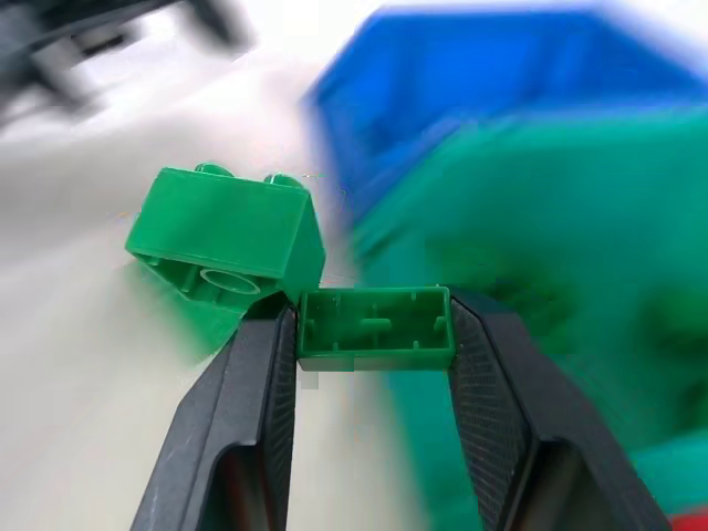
does the green brick @ (376, 326) sit closer to the lens than the point at (565, 328) does

Yes

From this vantage point, how far off is the point at (253, 204), in inches?

3.5

how far is the point at (351, 169) from the green brick @ (376, 326) in real life
Measure in inches.

5.0

what's the real distance the point at (565, 328) to the point at (353, 354)
Measure in inches.

5.0

Need the farther of the point at (351, 169) and the point at (353, 354) from the camera.

point at (351, 169)

From where this photo was taken, how far away is the point at (328, 76), in inches?

9.6

Tell me how far into the scene the point at (341, 305) sits, measured from the camera. Measure in inches.

3.6

Quick sanity check: the point at (482, 310) more than 5.1 inches out from the camera?

No

